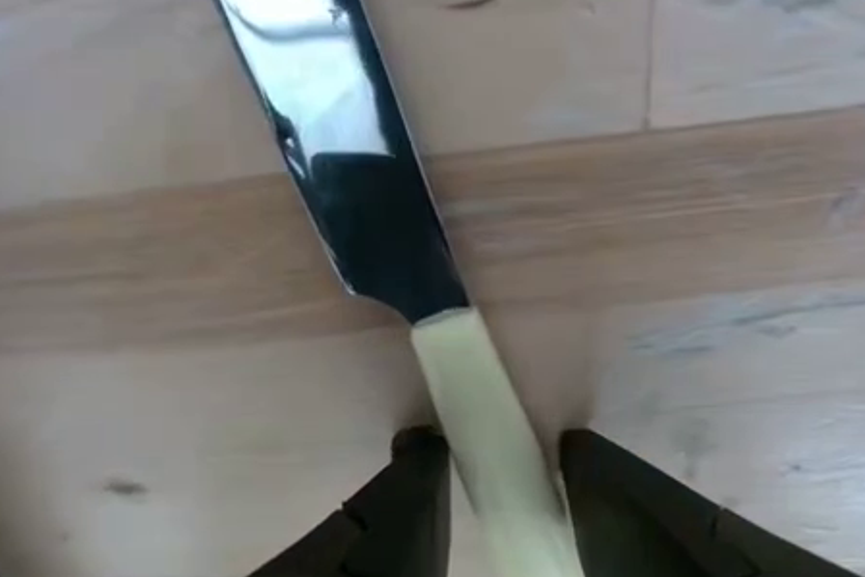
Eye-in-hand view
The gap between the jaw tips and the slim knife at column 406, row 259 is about 44 millimetres.
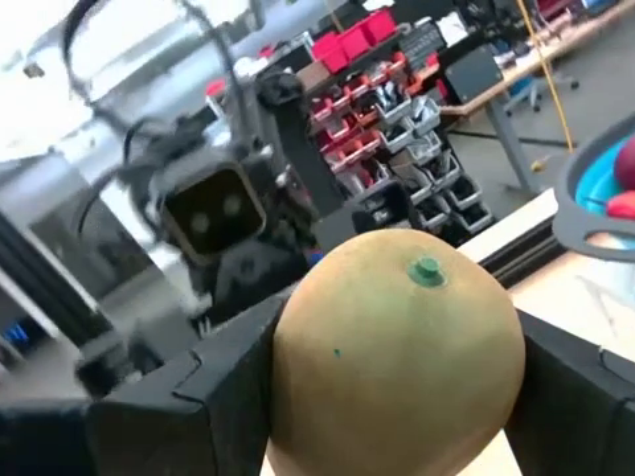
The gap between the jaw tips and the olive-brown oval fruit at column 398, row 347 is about 36 millimetres.
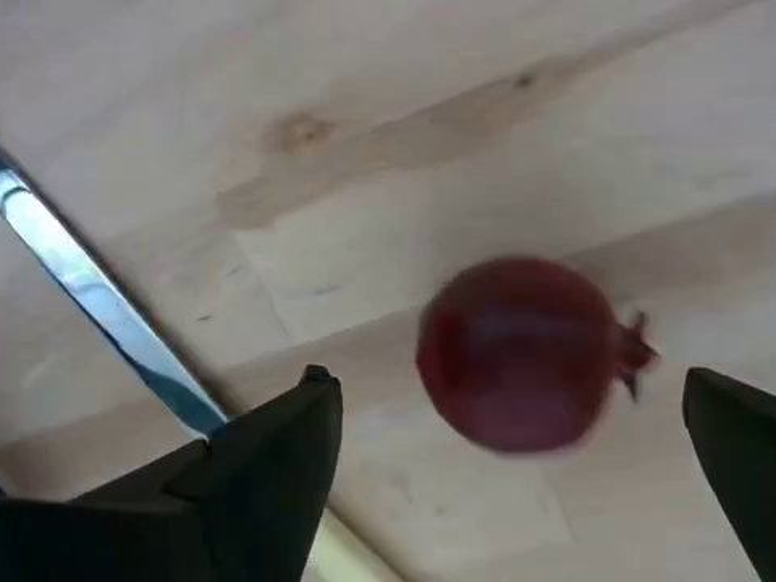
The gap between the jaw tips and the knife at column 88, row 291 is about 137 millimetres.
